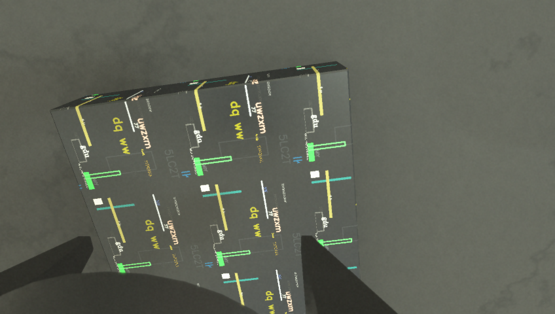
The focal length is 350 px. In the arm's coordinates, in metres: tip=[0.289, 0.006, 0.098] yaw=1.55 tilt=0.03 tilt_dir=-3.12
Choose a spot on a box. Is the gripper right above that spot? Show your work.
Box: at (220, 178)
Where the gripper would land: (227, 154)
Gap right in the picture ≈ -0.004 m
Gap up in the picture ≈ -0.013 m
Picture right, in the arm's axes = (cos(yaw), sin(yaw)) = (cos(1.55), sin(1.55)) = (0.021, 1.000)
Picture up, in the arm's axes = (-sin(yaw), cos(yaw)) = (-1.000, 0.021)
Move = gap right · picture right + gap up · picture up = -0.004 · (0.021, 1.000) + (-0.013) · (-1.000, 0.021) = (0.013, -0.004) m
New position = tip + move = (0.289, 0.006) + (0.013, -0.004) = (0.302, 0.002) m
Distance to move = √(0.013² + (-0.004)²) = 0.014 m
Lined up (within 0.02 m)? 0.014 < 0.02, so yes
